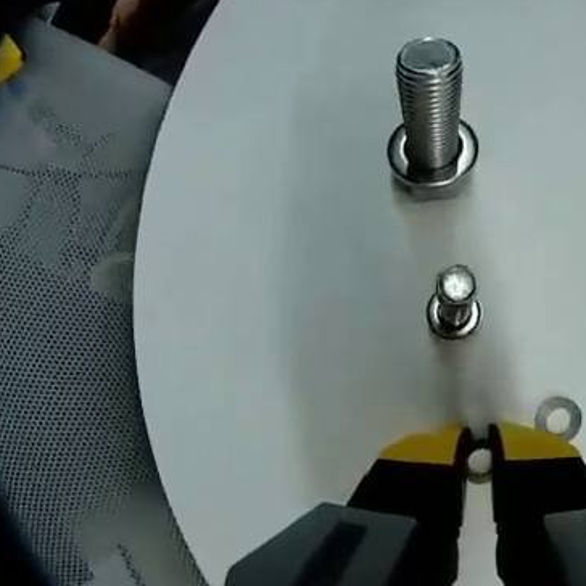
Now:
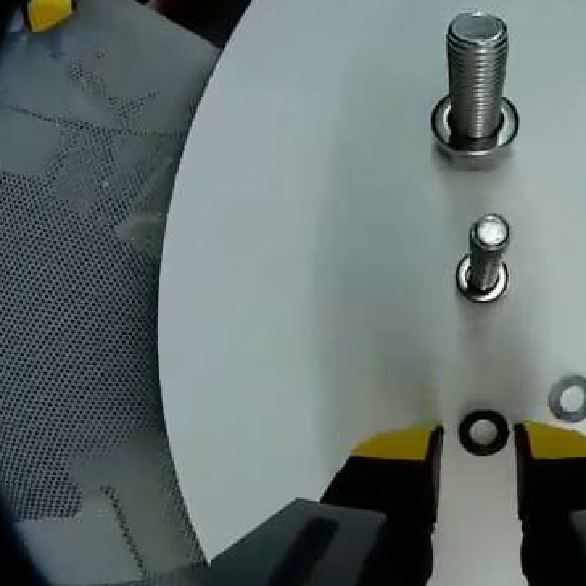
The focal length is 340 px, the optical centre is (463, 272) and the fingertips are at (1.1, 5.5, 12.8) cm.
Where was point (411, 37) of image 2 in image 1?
[364, 61]
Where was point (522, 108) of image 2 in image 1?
[479, 128]
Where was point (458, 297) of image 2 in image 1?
[431, 334]
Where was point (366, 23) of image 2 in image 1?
[318, 49]
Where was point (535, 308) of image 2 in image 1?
[510, 333]
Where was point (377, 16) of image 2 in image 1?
[329, 41]
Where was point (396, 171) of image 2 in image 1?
[355, 206]
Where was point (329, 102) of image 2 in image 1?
[283, 136]
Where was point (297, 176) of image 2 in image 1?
[255, 217]
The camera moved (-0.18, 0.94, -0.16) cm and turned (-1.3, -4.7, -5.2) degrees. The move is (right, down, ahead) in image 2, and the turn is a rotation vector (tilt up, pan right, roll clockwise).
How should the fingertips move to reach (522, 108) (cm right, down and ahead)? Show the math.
Match in image 1: (479, 128)
Lens distortion: too large to triangulate
Estimated depth ≈ 15.5 cm
Right of the camera ≈ 3.0 cm
Down from the camera ≈ -8.2 cm
Offset = (right, down, depth) - fingertips = (3.0, -8.2, 15.5) - (1.1, 5.5, 12.8) = (1.9, -13.7, 2.7) cm
Would the fingertips close on that exact spot? no
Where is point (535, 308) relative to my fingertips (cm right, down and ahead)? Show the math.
Match in image 1: (510, 333)
Lens distortion: small
With the camera's turn undone = (510, 333) rotated by (1.3, 4.7, 5.2) degrees = (533, 331)
Disparity in y = 331 - 308 = 23 px
Pixels from centre = 331 - 272 = 59 px
Depth = (focal length · move down - pixels from centre · move ahead) / disparity = (340 · 0.94 - 59 · (-0.16)) / 23 = (319.6 - (-9.44)) / 23 = 329.04 / 23 = 14.3 cm
Right of the camera = (x - centre x) · depth / focal length = (535 - 463) · 14.3 / 340 = 3.0 cm
Down from the camera = (y - centre y) · depth / focal length = (308 - 272) · 14.3 / 340 = 1.5 cm
Offset = (right, down, depth) - fingertips = (3.0, 1.5, 14.3) - (1.1, 5.5, 12.8) = (1.9, -4.0, 1.5) cm
Would the fingertips close on that exact spot? no
